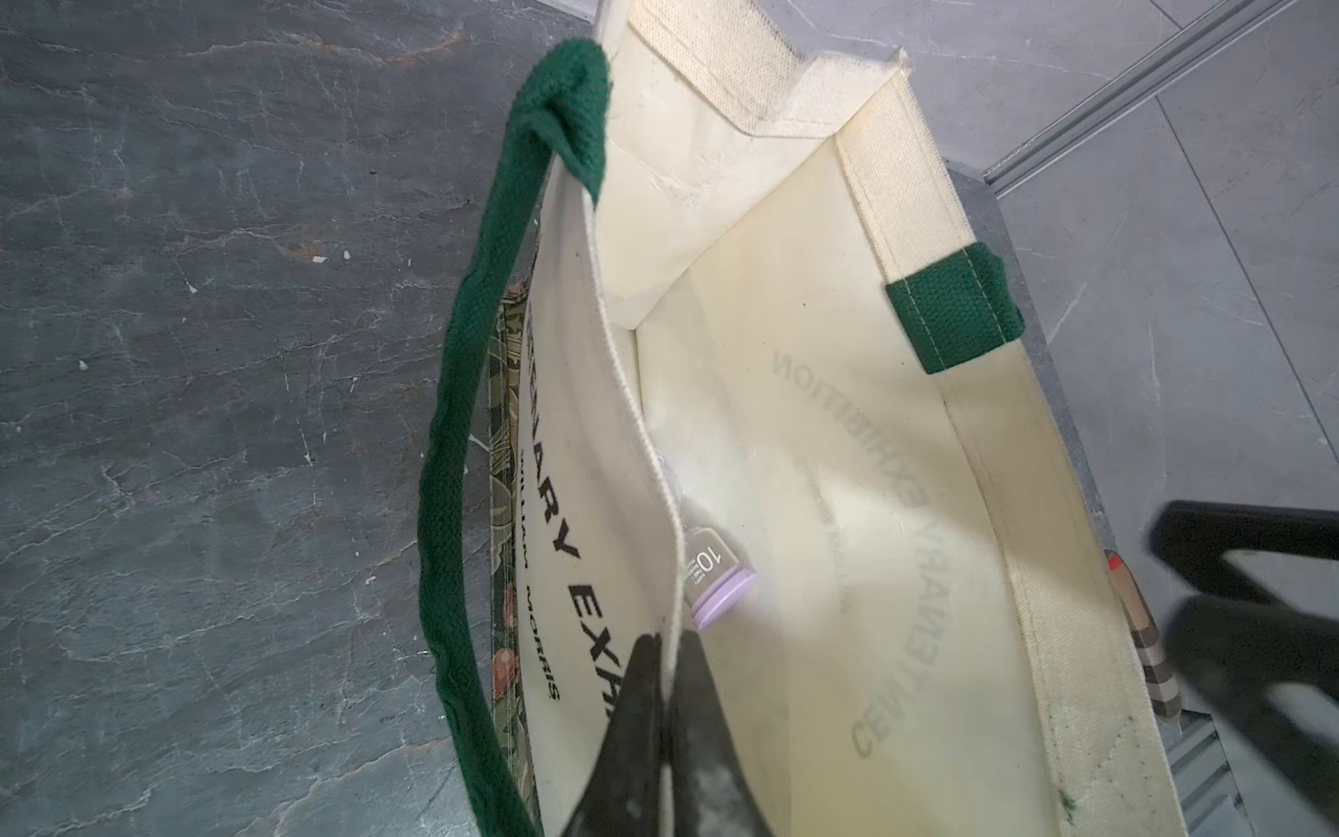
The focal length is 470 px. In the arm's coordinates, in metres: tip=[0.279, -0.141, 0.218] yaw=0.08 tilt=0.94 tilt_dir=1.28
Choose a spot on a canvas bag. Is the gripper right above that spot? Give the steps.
Canvas bag: at (774, 323)
Spot straight below the gripper: (511, 632)
Offset right in the image: about 0.091 m
Offset up in the image: about 0.135 m
Image right, in the arm's axes = (cos(yaw), sin(yaw)) = (cos(0.08), sin(0.08)) = (0.997, 0.080)
Image up, in the arm's axes = (-sin(yaw), cos(yaw)) = (-0.080, 0.997)
Move = offset right * image right + offset up * image up = 0.091 * (0.997, 0.080) + 0.135 * (-0.080, 0.997) = (0.080, 0.142) m
Goal = tip + move = (0.279, -0.141) + (0.080, 0.142) = (0.359, 0.001) m
Length of the move = sqrt(0.080^2 + 0.142^2) = 0.163 m
Lined up (within 0.02 m)? 0.163 >= 0.02, so no
